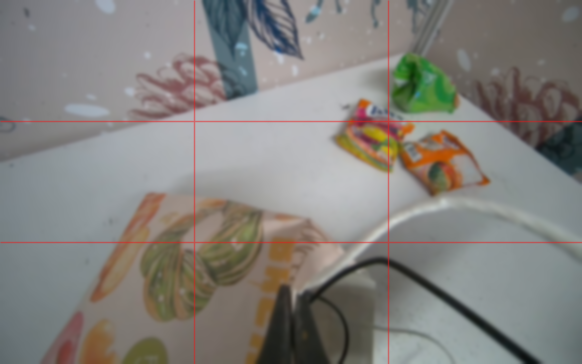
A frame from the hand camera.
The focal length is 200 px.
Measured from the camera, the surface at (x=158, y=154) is 42.7 cm away.
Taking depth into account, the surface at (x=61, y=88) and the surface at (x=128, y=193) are 22.2 cm apart.
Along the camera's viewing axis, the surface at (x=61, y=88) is 38.0 cm out.
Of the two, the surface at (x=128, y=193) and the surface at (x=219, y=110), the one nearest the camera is the surface at (x=128, y=193).
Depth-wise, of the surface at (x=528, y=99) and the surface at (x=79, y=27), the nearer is the surface at (x=79, y=27).
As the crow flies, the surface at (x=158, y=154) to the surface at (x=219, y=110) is 16.7 cm.
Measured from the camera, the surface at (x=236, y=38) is 45.3 cm away.
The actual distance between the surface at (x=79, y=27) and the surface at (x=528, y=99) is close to 95.1 cm.
